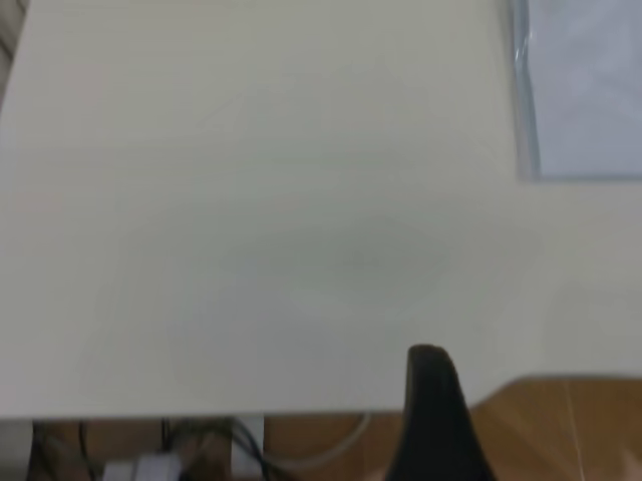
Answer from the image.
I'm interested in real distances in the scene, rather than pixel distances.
Straight-line distance, the point at (x=533, y=185) to the point at (x=361, y=160): 0.145 m.
Looking through the camera, the bag at (x=587, y=90) is about 0.554 m away.
Comparing how far the point at (x=249, y=30) and the brown floor at (x=572, y=432) are from the camera, the nearer is the point at (x=249, y=30).
The actual distance between the point at (x=538, y=254) and the bag at (x=587, y=90) is close to 0.170 m.
A string stretched from the brown floor at (x=572, y=432) to the point at (x=387, y=171) would measure 0.902 m.
Measured from the camera, the point at (x=77, y=213) is 0.512 m away.
The distance of the point at (x=412, y=67) from the point at (x=249, y=30) is about 0.160 m.
Seen from the camera, the point at (x=412, y=67) lies at a depth of 0.569 m.
